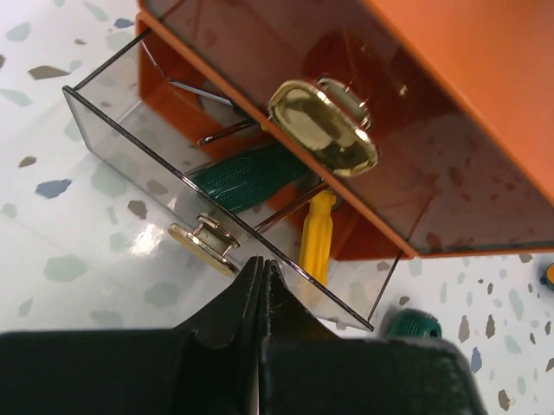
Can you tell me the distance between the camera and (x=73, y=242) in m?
0.174

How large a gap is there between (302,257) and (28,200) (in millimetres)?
149

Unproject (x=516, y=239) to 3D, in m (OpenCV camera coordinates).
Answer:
(0.080, 0.010, 0.115)

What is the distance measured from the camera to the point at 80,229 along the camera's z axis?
176mm

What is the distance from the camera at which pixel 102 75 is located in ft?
0.465

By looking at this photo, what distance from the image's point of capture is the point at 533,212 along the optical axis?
0.101m

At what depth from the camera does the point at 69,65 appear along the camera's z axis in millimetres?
188

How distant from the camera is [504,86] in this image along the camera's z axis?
0.097 m

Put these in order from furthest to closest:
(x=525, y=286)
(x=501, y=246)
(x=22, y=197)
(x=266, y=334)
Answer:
1. (x=525, y=286)
2. (x=22, y=197)
3. (x=501, y=246)
4. (x=266, y=334)

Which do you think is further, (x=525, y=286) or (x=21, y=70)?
(x=525, y=286)

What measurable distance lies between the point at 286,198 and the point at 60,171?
0.129 m

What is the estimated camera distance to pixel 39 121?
178 mm

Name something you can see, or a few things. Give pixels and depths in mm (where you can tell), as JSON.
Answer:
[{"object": "green-handled screwdriver", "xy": [251, 177], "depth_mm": 189}, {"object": "clear drawer", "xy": [130, 138]}, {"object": "brass knob", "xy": [322, 128], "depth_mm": 106}, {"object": "stubby green handle", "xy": [414, 326], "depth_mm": 215}]

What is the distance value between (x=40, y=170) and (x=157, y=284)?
0.085 m

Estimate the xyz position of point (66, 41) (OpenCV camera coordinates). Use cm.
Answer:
(-12.3, -9.6, 19.0)

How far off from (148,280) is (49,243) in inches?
2.05

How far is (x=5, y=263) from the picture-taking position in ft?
0.531

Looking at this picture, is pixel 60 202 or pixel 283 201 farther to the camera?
pixel 283 201
